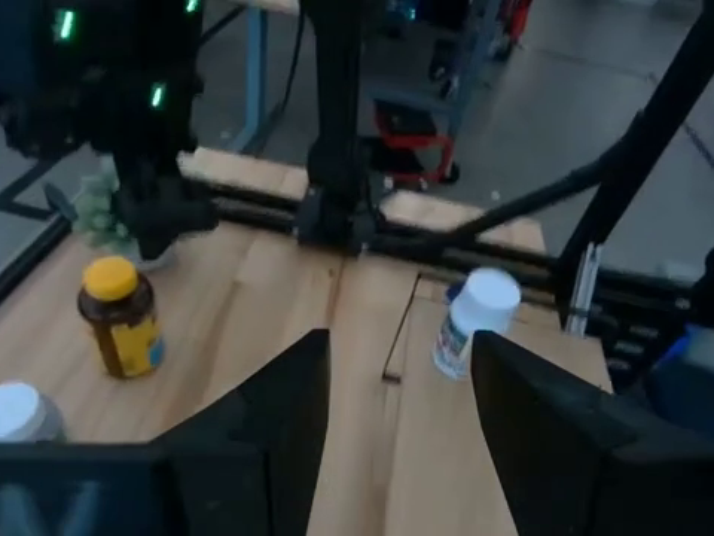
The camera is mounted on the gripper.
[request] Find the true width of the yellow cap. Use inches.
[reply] 1.9
